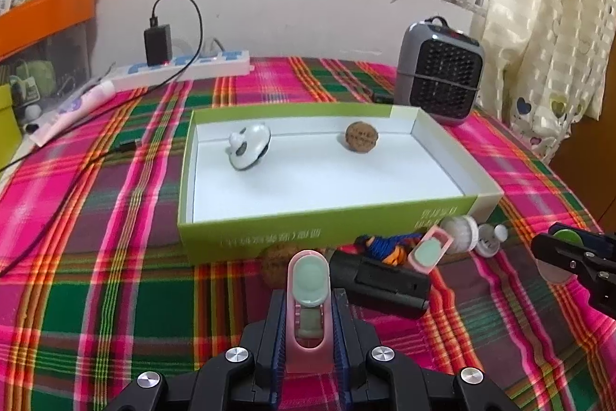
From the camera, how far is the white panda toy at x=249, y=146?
23cm
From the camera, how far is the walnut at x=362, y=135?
26cm
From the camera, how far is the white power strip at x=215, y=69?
39cm
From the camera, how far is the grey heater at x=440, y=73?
30cm
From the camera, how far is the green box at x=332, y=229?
17cm
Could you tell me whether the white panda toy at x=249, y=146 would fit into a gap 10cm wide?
yep
